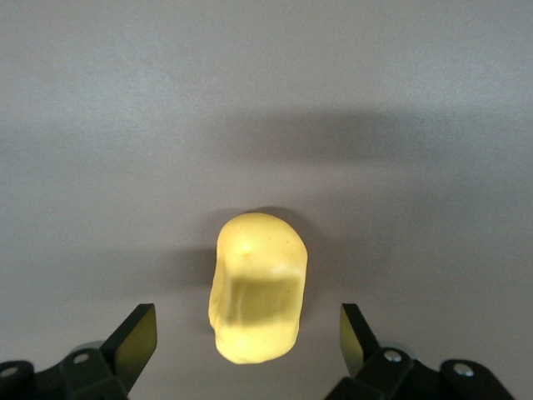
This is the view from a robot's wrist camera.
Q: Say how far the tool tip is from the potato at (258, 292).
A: The gap is 1.8 cm.
